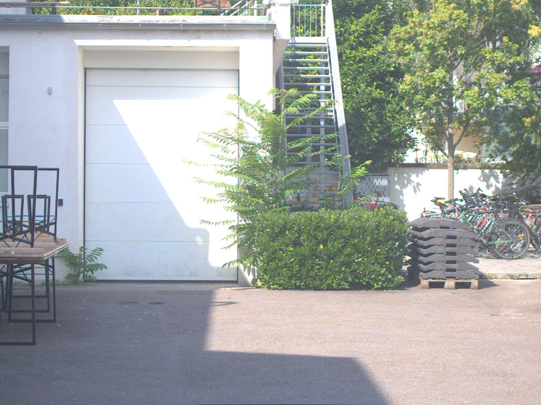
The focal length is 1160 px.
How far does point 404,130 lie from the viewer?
2837 centimetres

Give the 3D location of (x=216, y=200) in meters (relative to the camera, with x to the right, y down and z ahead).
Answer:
(-0.84, -0.03, 18.18)

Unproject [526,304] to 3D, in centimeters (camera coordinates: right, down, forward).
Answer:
(328, 129, 1483)

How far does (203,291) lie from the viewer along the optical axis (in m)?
16.1

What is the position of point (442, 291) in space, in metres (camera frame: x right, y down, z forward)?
(2.41, 1.23, 16.21)

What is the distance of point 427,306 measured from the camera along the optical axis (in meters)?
14.3

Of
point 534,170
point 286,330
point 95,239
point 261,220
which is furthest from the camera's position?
point 534,170

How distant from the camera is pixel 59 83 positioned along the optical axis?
17.6 meters

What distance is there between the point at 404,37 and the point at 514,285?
1293 centimetres

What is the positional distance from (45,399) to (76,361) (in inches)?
65.8

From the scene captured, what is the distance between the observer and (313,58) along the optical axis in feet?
94.2

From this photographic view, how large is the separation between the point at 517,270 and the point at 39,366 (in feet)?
35.5

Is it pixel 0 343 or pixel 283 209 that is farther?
pixel 283 209

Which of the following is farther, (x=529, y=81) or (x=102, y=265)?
(x=529, y=81)

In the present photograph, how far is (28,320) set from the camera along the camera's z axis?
1204 centimetres

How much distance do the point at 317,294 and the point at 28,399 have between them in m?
7.94

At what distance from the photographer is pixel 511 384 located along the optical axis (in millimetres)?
8643

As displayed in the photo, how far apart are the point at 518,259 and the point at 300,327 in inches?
366

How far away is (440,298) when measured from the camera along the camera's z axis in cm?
1527

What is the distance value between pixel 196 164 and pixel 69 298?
4.64m

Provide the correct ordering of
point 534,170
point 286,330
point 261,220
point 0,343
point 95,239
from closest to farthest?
point 0,343
point 286,330
point 261,220
point 95,239
point 534,170

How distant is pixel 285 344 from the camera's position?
34.9 ft

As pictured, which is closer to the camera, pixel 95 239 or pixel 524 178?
pixel 95 239
